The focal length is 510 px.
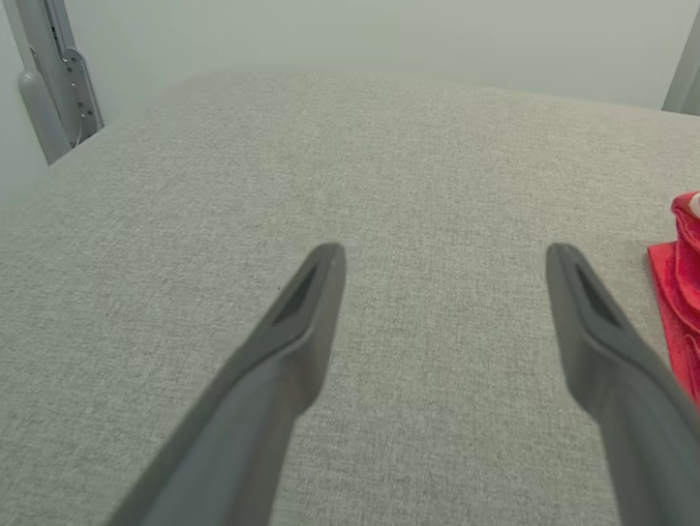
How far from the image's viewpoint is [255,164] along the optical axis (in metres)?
0.34

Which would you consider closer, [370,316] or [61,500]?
[61,500]

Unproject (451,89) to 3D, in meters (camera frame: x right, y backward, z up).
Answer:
(0.094, -0.458, 0.163)

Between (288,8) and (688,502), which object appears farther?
(288,8)

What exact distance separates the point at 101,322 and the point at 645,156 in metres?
0.36

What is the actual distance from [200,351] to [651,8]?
0.75 meters

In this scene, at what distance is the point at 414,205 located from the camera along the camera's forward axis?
0.987 feet

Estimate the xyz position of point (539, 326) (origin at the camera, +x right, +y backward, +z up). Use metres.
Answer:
(0.090, -0.232, -0.031)

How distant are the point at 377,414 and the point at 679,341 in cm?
14.4

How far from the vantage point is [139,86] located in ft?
2.94

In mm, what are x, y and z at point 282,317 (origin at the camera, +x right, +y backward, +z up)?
(-11, -88, -9)

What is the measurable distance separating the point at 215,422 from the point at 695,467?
0.06m

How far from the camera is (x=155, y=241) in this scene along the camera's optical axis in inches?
11.29

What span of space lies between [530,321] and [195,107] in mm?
332

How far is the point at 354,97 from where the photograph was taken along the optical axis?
0.44 meters

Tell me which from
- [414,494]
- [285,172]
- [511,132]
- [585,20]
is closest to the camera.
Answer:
[414,494]

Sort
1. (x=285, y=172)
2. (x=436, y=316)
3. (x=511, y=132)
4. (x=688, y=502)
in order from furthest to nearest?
(x=511, y=132), (x=285, y=172), (x=436, y=316), (x=688, y=502)

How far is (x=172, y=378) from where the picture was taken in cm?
22.5

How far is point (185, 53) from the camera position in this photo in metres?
0.84

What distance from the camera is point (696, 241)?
0.23 metres

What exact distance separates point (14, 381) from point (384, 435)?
15.3cm

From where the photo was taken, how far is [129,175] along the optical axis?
0.34m

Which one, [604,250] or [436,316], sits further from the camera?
[604,250]
